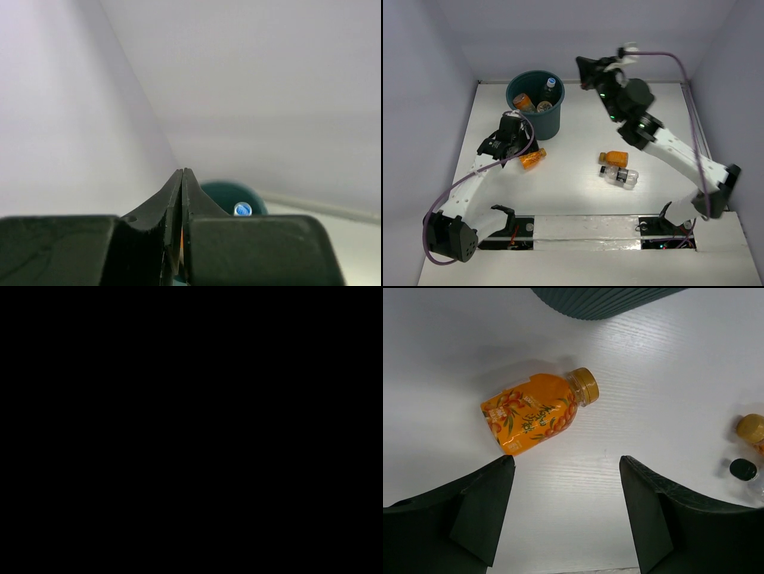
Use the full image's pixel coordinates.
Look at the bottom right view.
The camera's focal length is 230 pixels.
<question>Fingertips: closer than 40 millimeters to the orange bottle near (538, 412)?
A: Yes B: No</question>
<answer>B: No</answer>
